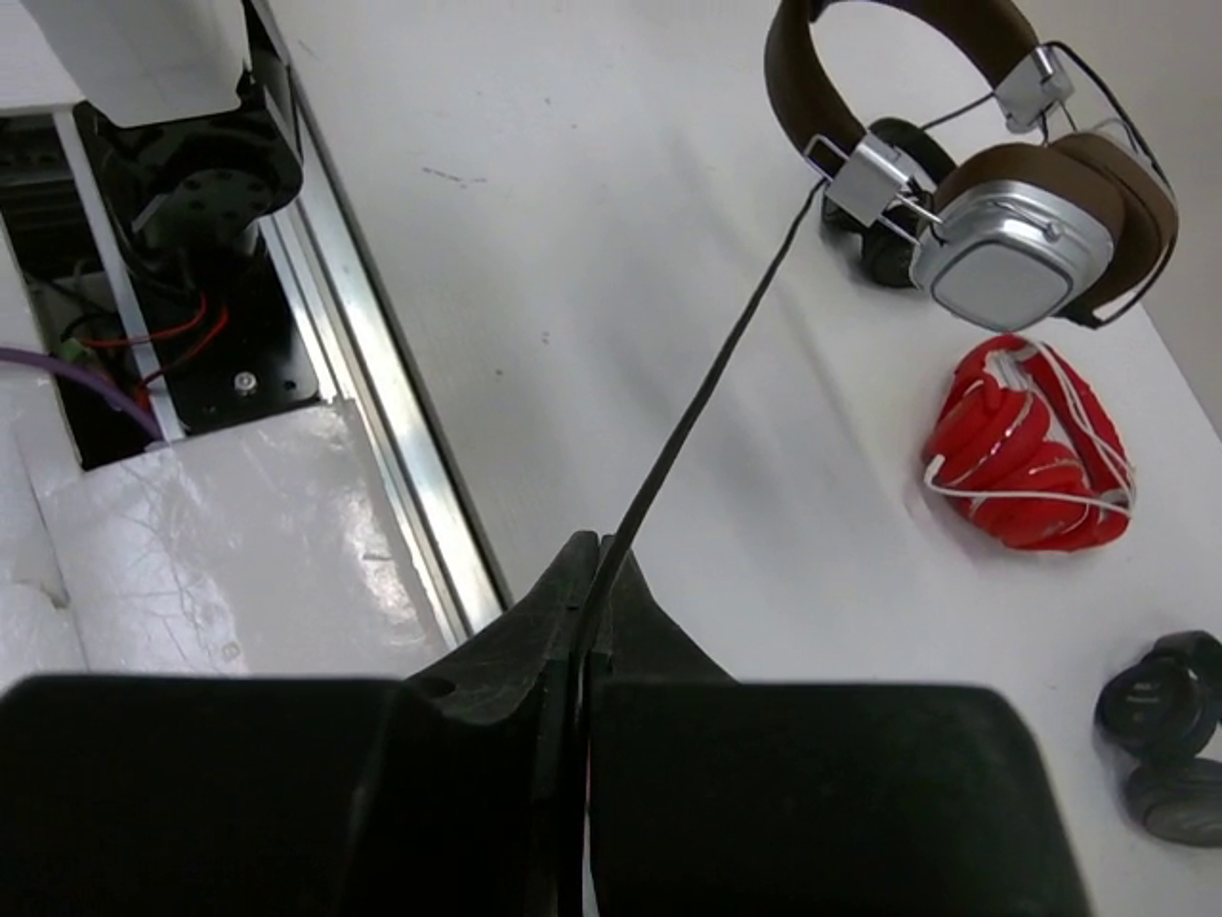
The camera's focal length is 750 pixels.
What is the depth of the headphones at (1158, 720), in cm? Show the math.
Physical span: about 13.3 cm
Endpoints: (1158, 640), (1158, 835)
Span in pixels = 835 - 640 = 195 px
Depth = focal length * physical span / span in pixels = 750 * 13.3 / 195 = 51.2 cm
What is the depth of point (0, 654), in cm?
32.0
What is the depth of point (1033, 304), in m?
0.313
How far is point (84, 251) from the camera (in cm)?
38.5
